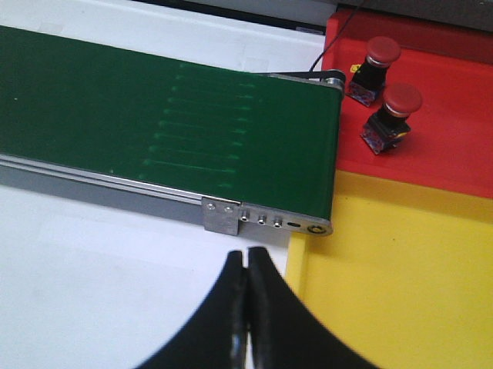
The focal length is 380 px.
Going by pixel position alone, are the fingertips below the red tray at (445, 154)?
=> Yes
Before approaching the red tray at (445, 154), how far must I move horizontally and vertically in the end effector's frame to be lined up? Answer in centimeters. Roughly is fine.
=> Right: 23 centimeters, then down: 6 centimeters
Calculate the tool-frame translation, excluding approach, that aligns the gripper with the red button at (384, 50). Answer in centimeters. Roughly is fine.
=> Right: 15 centimeters, then up: 5 centimeters
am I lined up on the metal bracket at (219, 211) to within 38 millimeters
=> No
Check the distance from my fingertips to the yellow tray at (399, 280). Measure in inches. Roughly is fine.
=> Roughly 11 inches
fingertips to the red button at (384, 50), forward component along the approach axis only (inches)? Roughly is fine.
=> Roughly 13 inches
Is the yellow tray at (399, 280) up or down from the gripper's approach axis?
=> Down
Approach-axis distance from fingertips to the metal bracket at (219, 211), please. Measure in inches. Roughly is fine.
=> Roughly 8 inches
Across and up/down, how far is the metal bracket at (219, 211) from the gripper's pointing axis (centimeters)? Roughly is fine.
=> Left: 3 centimeters, then down: 8 centimeters
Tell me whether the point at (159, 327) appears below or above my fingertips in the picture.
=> Below
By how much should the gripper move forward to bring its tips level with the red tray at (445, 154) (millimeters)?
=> Roughly 324 millimeters
